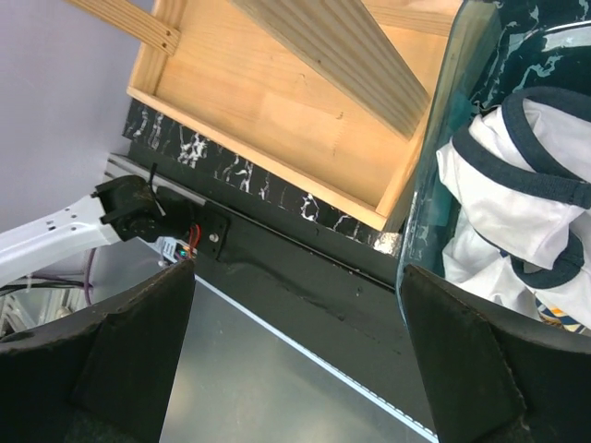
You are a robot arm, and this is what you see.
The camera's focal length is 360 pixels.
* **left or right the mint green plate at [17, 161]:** not visible
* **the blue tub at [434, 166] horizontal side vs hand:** right
